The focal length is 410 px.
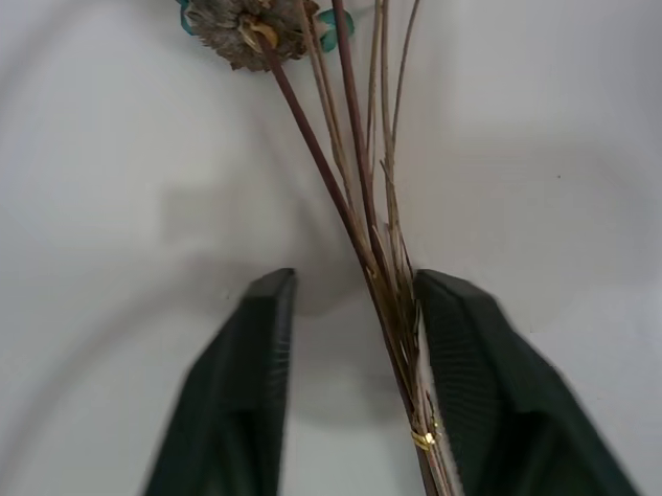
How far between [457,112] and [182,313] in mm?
88

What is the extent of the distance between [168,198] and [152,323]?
0.110 ft

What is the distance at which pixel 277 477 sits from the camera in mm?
78

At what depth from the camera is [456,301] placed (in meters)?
0.09

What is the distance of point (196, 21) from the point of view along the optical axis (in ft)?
0.32

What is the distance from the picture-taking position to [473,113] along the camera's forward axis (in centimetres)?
10.4

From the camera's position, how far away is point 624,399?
102 millimetres

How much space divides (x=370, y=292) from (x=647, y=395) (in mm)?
74

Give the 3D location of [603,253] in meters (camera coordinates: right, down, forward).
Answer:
(0.068, 0.001, 0.102)

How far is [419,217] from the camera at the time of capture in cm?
10.3

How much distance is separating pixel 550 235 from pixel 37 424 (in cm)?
14.4

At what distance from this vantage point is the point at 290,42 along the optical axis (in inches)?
4.10

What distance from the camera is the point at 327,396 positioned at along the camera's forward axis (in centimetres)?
10.3

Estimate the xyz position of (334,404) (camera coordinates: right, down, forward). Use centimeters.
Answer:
(0.1, 3.9, 10.3)

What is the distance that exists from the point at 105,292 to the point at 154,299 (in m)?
0.01

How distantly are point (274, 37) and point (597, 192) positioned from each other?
8.9cm

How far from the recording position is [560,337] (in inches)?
4.02

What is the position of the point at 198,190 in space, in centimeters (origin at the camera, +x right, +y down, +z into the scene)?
(-3.5, -1.5, 10.8)
